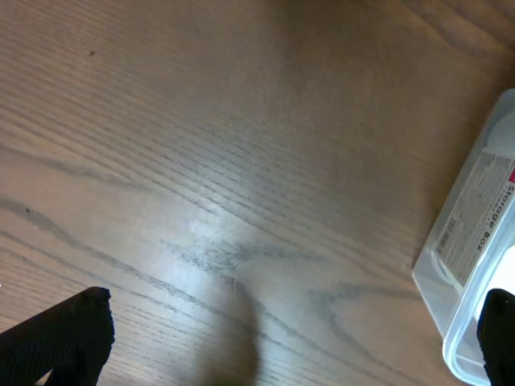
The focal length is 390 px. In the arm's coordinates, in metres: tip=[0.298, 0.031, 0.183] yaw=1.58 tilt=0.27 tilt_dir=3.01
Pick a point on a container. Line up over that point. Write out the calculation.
Container: pixel (489, 207)
Spot straight below the gripper: (279, 169)
Error right in the image ≈ 0.121 m
Error up in the image ≈ -0.009 m
Image right, in the arm's axes = (cos(yaw), sin(yaw)) = (cos(1.58), sin(1.58)) = (-0.009, 1.000)
Image up, in the arm's axes = (-sin(yaw), cos(yaw)) = (-1.000, -0.009)
Move = error right · image right + error up · image up = 0.121 · (-0.009, 1.000) + (-0.009) · (-1.000, -0.009) = (0.008, 0.121) m
Goal = tip + move = (0.298, 0.031) + (0.008, 0.121) = (0.306, 0.152) m
Length of the move = √(0.008² + 0.121²) = 0.121 m
Lined up before the move (within 0.02 m)? 0.121 ≥ 0.02, so no
